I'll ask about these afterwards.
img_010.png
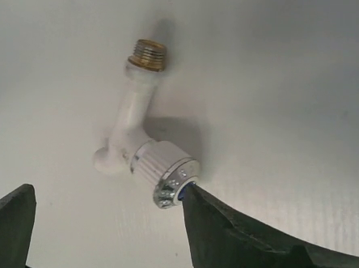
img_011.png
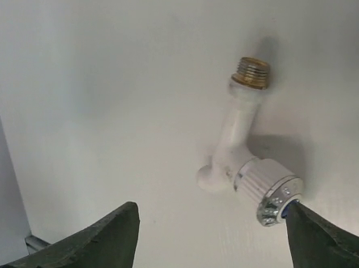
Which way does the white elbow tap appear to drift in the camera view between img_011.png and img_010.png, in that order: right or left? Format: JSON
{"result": "left"}
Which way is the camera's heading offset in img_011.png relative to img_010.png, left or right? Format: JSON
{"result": "left"}
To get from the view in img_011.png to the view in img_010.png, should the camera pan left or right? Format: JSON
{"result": "right"}
